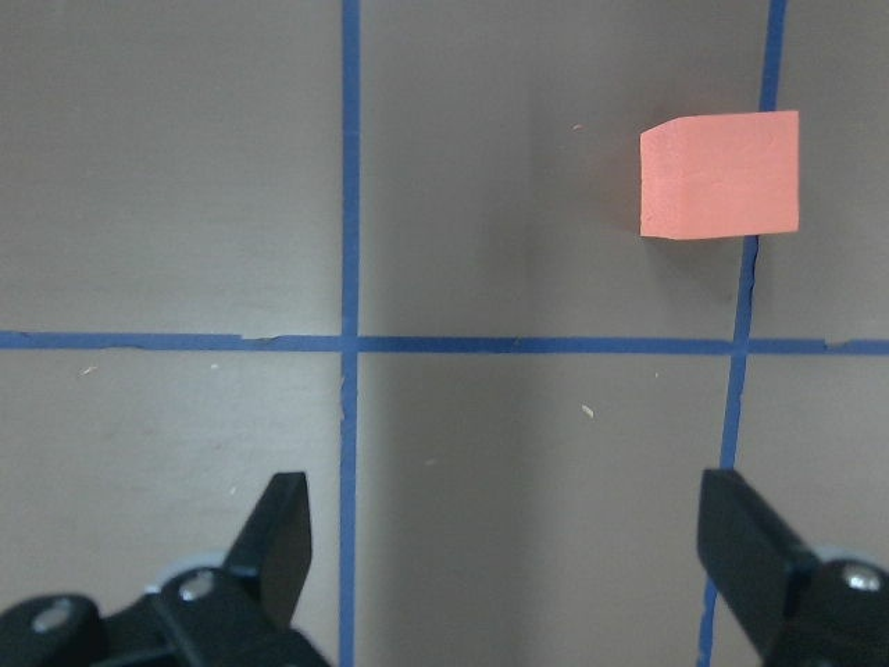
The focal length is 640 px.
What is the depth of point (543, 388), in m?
0.396
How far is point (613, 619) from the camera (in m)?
0.414
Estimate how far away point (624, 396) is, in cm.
39.9
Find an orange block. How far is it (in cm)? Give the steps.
Pixel: (720, 174)
Edge pixels: (642, 180), (797, 171)
Size in pixels = √((797 - 642)² + (180 - 171)²) = 155 px
Physical size ≈ 8.2 cm
Distance from the camera = focal length · physical size / size in pixels = 640 · 8.2 / 155 = 33.9 cm
